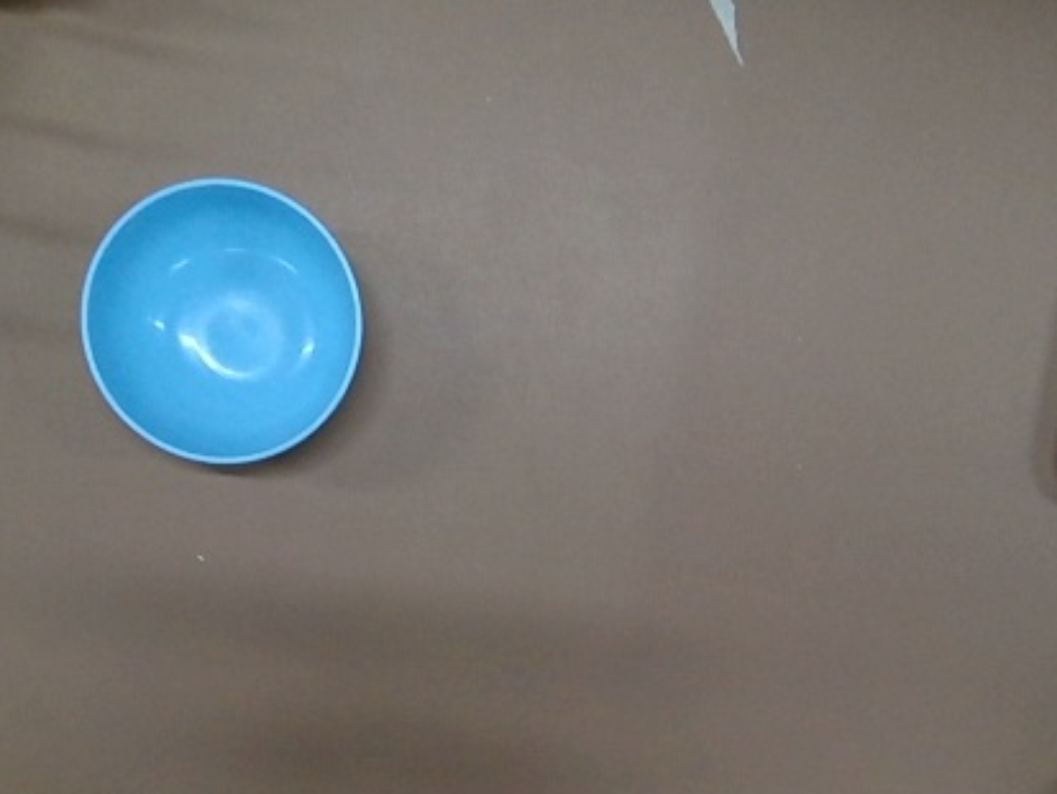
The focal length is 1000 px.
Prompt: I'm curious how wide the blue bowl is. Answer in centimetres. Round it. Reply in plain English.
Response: The estimated width of the blue bowl is 14 cm.

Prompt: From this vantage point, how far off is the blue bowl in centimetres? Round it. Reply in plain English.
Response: The estimated depth of the blue bowl from the camera is 51 cm.

